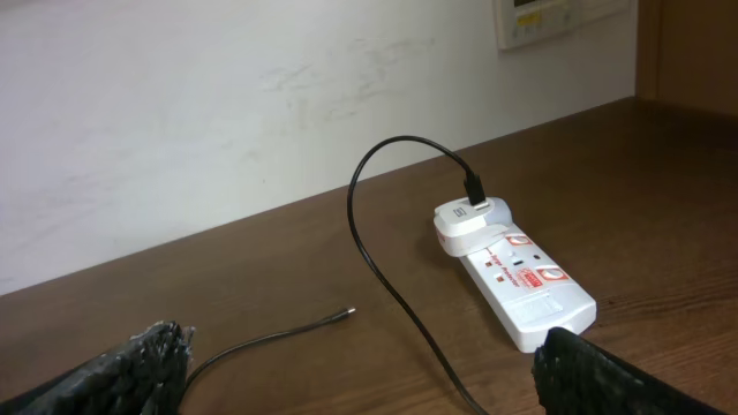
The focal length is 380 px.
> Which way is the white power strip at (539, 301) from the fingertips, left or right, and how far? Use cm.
About 13.2 centimeters to the right.
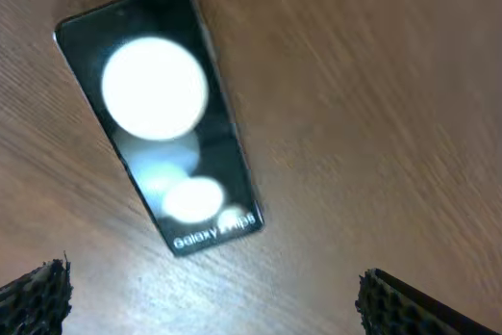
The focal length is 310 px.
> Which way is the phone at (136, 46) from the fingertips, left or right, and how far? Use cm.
About 4.1 centimeters to the left.
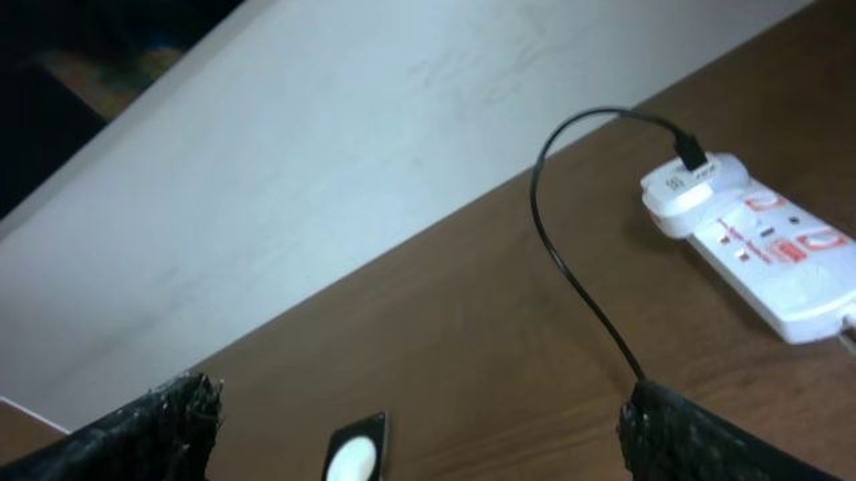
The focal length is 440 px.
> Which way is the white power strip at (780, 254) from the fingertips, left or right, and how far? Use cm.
About 23.2 centimeters to the right.
